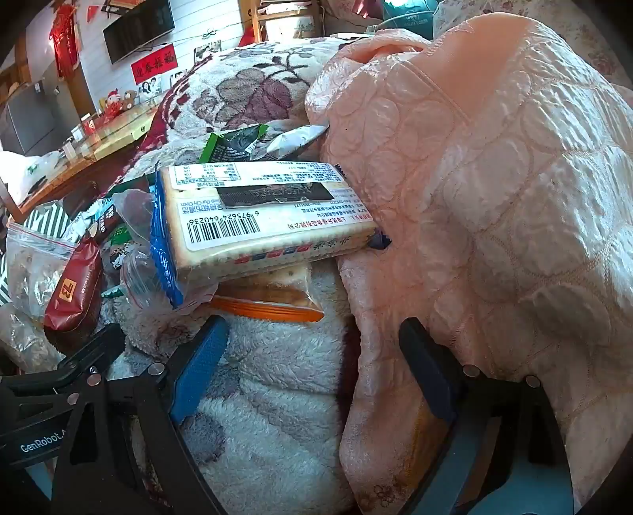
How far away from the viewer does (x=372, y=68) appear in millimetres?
142

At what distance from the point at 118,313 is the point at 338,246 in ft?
0.43

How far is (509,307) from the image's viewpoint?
6.5 centimetres

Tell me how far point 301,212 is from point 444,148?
0.08 metres

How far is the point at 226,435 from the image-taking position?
81 mm

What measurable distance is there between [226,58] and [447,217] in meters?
0.52

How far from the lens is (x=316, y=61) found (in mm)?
296

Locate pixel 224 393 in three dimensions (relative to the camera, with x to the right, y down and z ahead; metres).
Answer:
(-0.040, 0.061, 0.094)

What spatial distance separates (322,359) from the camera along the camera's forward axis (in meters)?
0.10

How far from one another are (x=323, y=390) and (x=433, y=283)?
68 millimetres

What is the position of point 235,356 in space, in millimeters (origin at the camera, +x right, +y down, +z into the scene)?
(-36, 45, 102)

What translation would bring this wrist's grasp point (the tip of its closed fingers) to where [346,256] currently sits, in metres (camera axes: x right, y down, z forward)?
(0.017, -0.038, 0.006)

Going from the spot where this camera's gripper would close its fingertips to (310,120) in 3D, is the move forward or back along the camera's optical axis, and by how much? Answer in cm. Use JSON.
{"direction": "forward", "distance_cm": 10.7}

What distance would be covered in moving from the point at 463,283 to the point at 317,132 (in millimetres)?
154

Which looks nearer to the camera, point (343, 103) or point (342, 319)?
point (342, 319)

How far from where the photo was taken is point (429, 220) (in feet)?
0.33

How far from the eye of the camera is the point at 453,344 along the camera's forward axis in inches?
3.22

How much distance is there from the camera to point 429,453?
2.40 inches

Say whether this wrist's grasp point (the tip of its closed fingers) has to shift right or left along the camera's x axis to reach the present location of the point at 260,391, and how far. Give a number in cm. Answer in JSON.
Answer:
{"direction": "left", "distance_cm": 2.5}

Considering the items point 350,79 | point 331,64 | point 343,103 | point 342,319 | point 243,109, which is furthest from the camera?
point 243,109

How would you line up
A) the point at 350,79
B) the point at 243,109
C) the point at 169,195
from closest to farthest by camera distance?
1. the point at 169,195
2. the point at 350,79
3. the point at 243,109

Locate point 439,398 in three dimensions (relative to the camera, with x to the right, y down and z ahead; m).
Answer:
(0.042, 0.046, 0.064)

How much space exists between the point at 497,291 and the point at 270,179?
0.365ft

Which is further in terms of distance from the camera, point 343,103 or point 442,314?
point 343,103

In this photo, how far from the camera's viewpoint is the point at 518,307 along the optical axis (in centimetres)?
6.1

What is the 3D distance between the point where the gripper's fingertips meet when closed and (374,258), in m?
0.05
